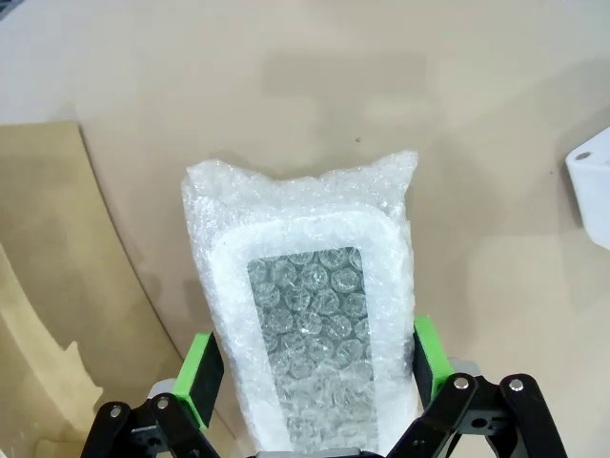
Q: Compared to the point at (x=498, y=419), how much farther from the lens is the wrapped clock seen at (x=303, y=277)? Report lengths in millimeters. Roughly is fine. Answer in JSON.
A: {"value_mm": 35}
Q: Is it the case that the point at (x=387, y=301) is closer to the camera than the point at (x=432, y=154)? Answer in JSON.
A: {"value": true}
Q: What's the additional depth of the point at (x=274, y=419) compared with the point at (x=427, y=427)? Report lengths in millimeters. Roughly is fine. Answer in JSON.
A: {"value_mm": 59}
